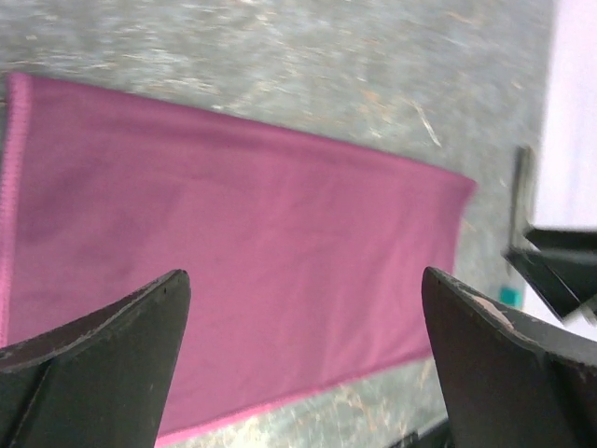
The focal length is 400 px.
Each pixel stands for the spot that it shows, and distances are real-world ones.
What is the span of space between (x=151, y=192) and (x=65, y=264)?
65 millimetres

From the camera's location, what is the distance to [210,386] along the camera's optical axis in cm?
30.9

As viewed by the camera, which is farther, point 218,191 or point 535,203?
point 535,203

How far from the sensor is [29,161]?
21.9cm

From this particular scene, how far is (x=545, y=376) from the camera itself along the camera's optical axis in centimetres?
6.9

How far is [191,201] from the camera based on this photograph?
0.925 feet

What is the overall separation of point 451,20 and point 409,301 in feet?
1.095

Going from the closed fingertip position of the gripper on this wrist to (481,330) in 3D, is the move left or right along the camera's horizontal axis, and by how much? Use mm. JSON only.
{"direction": "right", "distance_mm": 42}

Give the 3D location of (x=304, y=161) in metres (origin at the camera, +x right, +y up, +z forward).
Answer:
(0.005, 0.053, 0.344)

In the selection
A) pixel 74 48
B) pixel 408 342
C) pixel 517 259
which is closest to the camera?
pixel 74 48

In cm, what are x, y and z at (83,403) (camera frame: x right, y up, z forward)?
(-4.2, -3.5, 7.9)

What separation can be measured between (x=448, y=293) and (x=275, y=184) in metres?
0.224

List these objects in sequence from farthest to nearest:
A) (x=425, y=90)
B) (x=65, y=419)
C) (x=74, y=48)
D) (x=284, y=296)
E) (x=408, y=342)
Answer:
(x=408, y=342) > (x=425, y=90) > (x=284, y=296) > (x=74, y=48) > (x=65, y=419)

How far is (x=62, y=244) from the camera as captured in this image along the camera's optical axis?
0.766 feet

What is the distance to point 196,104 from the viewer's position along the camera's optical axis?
10.87 inches

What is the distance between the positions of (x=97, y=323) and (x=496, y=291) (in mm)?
669

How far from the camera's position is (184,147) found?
0.273 meters

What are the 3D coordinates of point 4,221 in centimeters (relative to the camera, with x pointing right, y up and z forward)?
(-15.5, 0.1, 21.5)

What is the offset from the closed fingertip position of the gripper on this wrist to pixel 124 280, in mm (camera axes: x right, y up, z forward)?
(-113, -17, 110)

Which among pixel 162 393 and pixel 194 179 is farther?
pixel 194 179

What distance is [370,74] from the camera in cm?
38.6

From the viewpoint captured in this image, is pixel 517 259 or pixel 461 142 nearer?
pixel 517 259

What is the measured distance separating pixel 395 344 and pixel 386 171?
0.665ft

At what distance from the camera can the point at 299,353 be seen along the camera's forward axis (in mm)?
366

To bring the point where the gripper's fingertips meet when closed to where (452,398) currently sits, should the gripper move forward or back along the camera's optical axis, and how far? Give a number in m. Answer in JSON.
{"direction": "back", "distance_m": 0.035}

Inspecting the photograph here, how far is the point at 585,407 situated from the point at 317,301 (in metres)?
0.319

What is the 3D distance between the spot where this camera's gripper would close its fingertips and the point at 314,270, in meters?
0.219
